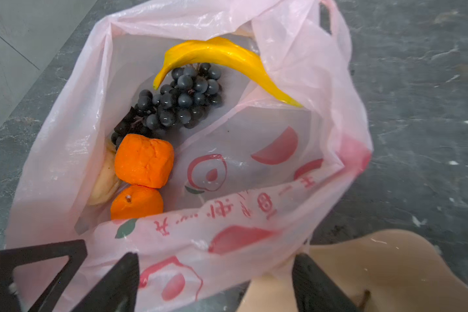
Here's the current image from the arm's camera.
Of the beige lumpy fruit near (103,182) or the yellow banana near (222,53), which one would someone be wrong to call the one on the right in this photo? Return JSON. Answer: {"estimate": "the beige lumpy fruit"}
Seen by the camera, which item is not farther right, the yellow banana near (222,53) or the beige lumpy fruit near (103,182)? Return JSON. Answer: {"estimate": "the beige lumpy fruit"}
